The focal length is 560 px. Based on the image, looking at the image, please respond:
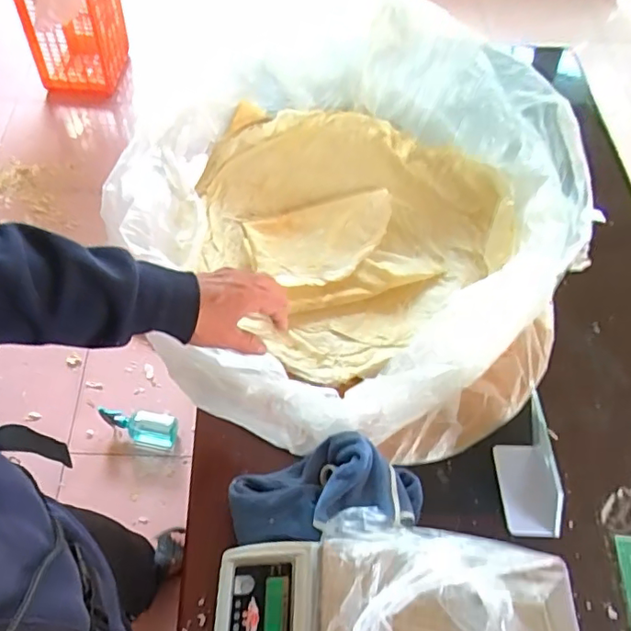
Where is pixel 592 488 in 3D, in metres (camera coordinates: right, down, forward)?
(0.328, 0.207, 0.679)

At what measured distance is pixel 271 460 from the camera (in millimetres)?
655

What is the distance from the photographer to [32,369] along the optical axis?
1.56m

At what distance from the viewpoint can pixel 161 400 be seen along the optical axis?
1.54 metres

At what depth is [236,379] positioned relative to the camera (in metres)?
0.61

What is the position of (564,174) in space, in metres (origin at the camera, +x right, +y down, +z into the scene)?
(0.353, -0.197, 0.865)

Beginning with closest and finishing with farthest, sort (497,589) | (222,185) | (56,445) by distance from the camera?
(497,589) → (56,445) → (222,185)

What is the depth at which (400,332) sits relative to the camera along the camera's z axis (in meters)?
0.76

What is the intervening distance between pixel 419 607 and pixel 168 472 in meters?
1.07

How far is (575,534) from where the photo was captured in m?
0.65

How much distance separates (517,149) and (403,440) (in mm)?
464

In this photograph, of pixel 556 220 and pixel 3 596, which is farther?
pixel 556 220

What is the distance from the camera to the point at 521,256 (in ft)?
2.60

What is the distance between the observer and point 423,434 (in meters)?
0.67

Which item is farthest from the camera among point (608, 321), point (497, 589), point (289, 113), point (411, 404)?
point (289, 113)

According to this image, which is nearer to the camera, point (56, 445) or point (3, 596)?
point (3, 596)

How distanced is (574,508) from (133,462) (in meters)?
1.11

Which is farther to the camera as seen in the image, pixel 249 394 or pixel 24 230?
pixel 249 394

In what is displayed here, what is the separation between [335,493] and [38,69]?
2.35m

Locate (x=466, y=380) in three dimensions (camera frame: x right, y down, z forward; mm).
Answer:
(169, 76, 647)

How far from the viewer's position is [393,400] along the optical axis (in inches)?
24.47

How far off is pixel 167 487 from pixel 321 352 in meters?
0.84

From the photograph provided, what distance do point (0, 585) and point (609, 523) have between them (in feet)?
2.13
